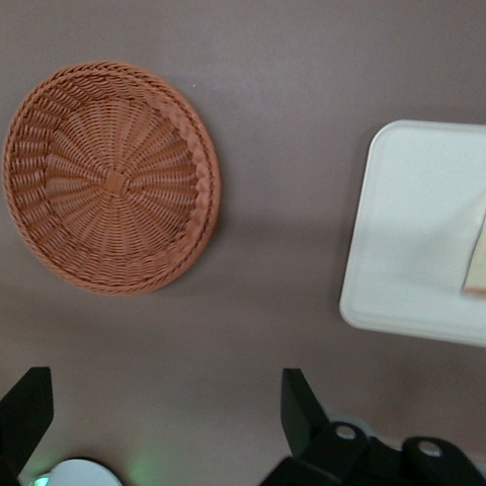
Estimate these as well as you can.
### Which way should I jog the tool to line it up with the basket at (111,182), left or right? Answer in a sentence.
To center on the basket at (111,182), the arm must translate left.

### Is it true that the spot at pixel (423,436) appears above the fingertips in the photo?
No.

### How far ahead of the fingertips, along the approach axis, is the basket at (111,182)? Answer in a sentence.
The remaining forward travel before the fingers are even with the basket at (111,182) is 39.5 centimeters.

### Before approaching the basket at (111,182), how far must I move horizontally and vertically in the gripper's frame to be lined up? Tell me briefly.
Shift 10.5 centimeters left and 7.8 centimeters up.

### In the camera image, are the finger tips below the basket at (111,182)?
Yes.

